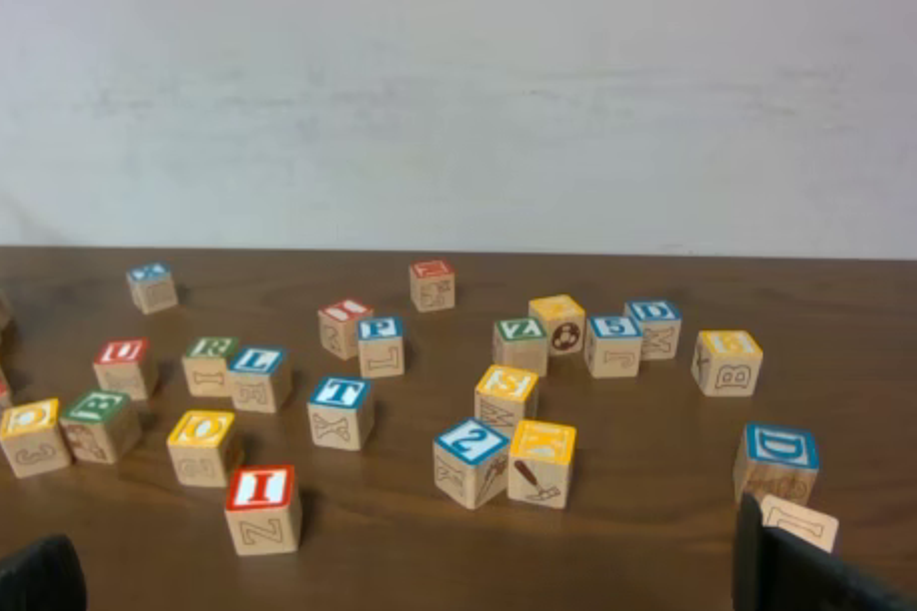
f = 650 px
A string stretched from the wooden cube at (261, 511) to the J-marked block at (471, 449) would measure 10 cm.
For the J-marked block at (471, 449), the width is 4 cm.
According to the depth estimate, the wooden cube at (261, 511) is 30 cm from the camera.
